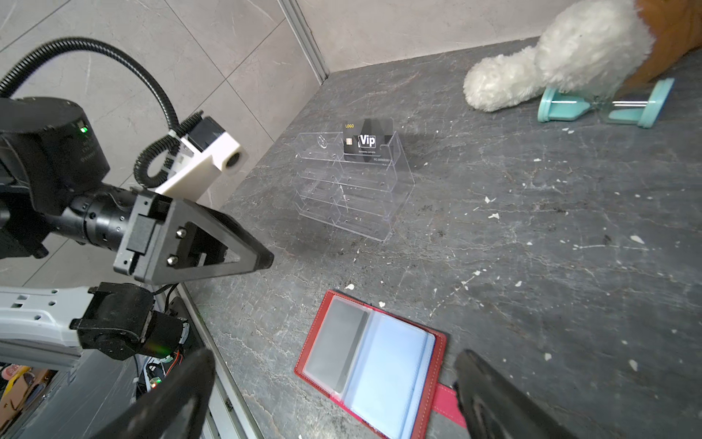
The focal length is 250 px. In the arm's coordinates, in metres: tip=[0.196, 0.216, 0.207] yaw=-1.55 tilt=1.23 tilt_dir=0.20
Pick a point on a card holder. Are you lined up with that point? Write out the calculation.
Card holder: at (371, 357)
Going straight down, the gripper lands at: (430, 411)
Gap right in the image ~ -0.050 m
Gap up in the image ~ 0.047 m
Image right, in the arm's axes = (cos(yaw), sin(yaw)) = (cos(-1.55), sin(-1.55)) = (0.021, -1.000)
Image up, in the arm's axes = (-sin(yaw), cos(yaw)) = (1.000, 0.021)
Move = gap right * image right + gap up * image up = -0.050 * (0.021, -1.000) + 0.047 * (1.000, 0.021) = (0.046, 0.051) m
Goal = tip + move = (0.196, 0.216) + (0.046, 0.051) = (0.242, 0.267) m
Distance to move = sqrt(0.046**2 + 0.051**2) = 0.069 m
Lined up (within 0.02 m)? 0.069 >= 0.02, so no
